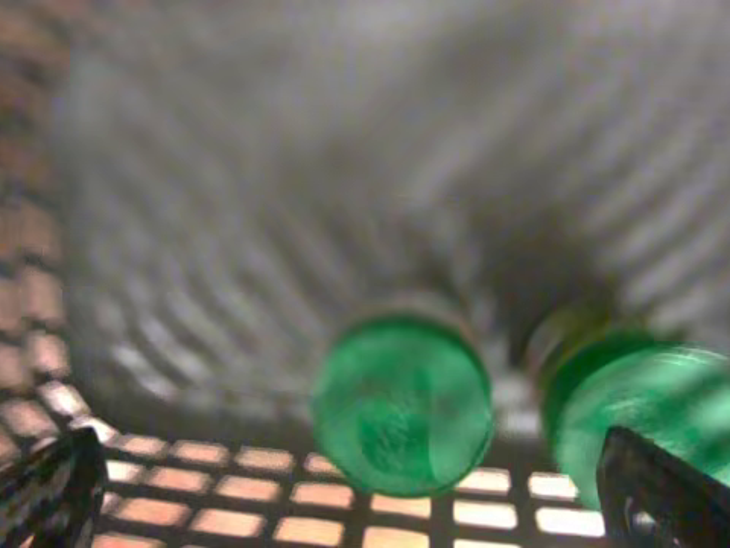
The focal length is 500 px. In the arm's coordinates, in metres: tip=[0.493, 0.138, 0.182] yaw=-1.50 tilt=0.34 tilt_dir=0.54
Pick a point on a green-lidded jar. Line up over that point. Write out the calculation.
Green-lidded jar: at (400, 401)
Going straight down, the gripper lands at: (394, 345)
Offset right in the image ≈ 0.003 m
Offset up in the image ≈ -0.019 m
Image right, in the arm's axes = (cos(yaw), sin(yaw)) = (cos(-1.50), sin(-1.50)) = (0.071, -0.997)
Image up, in the arm's axes = (-sin(yaw), cos(yaw)) = (0.997, 0.071)
Move = offset right · image right + offset up · image up = 0.003 · (0.071, -0.997) + (-0.019) · (0.997, 0.071) = (-0.019, -0.004) m
Goal = tip + move = (0.493, 0.138) + (-0.019, -0.004) = (0.474, 0.134) m
Length of the move = √((-0.019)² + (-0.004)²) = 0.019 m
Lined up already (within 0.02 m)? 0.019 < 0.02, so yes
